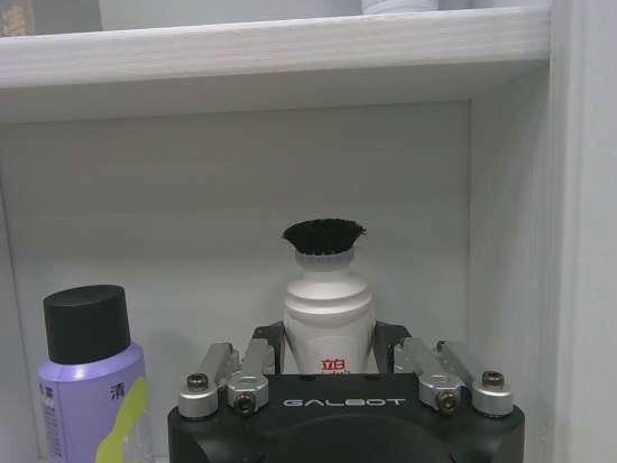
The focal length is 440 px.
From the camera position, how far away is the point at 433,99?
0.23 meters

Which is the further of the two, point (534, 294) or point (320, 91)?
point (320, 91)

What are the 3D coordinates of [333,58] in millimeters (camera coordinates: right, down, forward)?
(8, -57, 145)

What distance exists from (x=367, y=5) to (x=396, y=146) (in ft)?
0.25

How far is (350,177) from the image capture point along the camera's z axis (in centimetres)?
24.7

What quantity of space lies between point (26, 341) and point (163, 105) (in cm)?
17.3

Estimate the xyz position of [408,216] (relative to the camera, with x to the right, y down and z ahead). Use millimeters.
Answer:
(56, -8, 248)

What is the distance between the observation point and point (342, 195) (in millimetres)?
248

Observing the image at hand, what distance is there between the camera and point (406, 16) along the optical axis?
0.14 meters

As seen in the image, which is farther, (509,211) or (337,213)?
(337,213)

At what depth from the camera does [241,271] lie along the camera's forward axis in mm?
257

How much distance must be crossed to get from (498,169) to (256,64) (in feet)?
0.38

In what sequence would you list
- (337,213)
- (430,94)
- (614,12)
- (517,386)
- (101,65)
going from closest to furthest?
1. (614,12)
2. (101,65)
3. (517,386)
4. (430,94)
5. (337,213)

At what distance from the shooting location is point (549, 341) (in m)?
0.15

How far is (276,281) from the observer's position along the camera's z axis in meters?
0.26

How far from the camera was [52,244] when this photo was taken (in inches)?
10.23

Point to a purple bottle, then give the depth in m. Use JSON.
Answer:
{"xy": [90, 403], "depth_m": 0.187}

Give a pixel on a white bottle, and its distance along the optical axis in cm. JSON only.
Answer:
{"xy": [328, 297], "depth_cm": 19.8}

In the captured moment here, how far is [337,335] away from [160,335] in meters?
0.12
